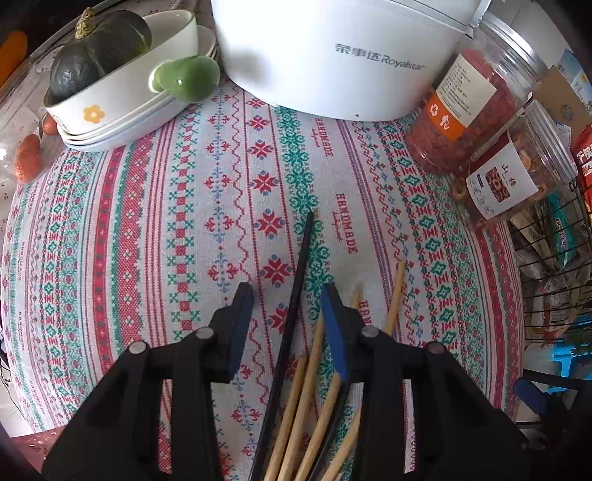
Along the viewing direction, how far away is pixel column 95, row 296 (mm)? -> 110
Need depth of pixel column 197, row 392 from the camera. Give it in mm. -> 50
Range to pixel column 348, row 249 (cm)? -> 13.6
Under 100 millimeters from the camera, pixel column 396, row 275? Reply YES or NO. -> NO
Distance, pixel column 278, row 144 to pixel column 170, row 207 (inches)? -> 3.4
